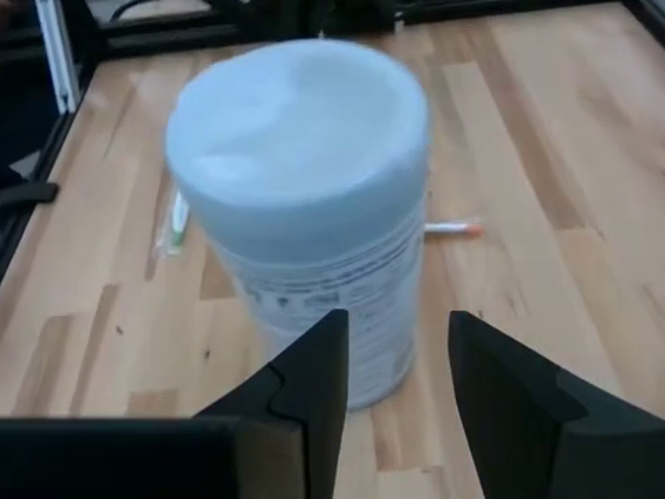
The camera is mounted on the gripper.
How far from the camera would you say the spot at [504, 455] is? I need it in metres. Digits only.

0.072

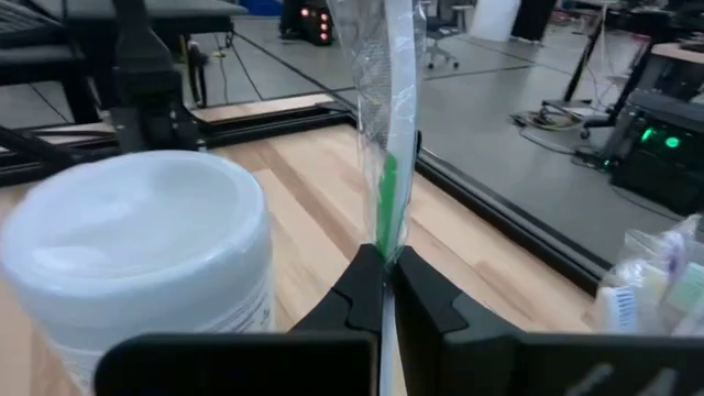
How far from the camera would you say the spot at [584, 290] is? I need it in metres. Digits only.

0.434

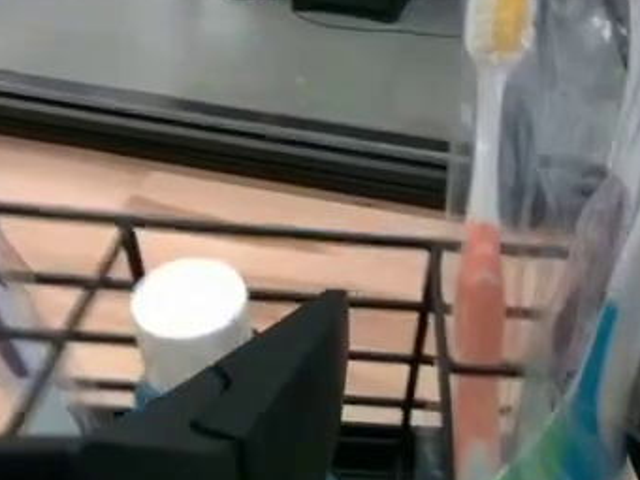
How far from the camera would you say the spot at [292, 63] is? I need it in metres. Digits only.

2.349

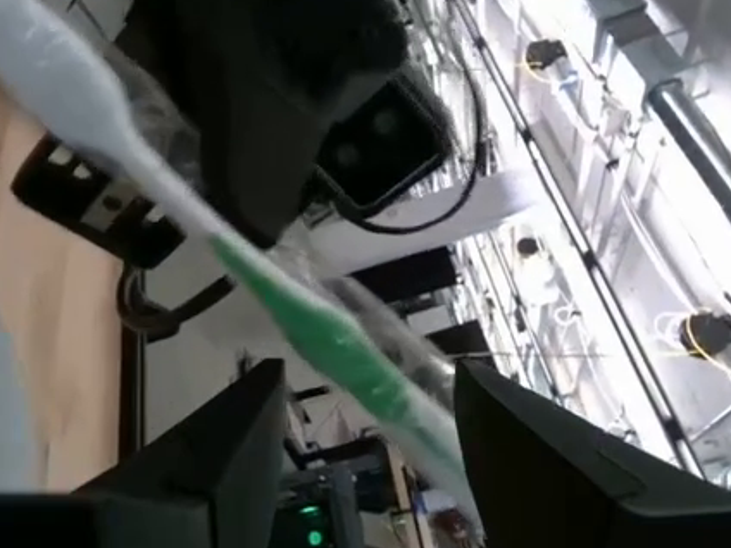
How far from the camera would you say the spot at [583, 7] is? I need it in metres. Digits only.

4.215

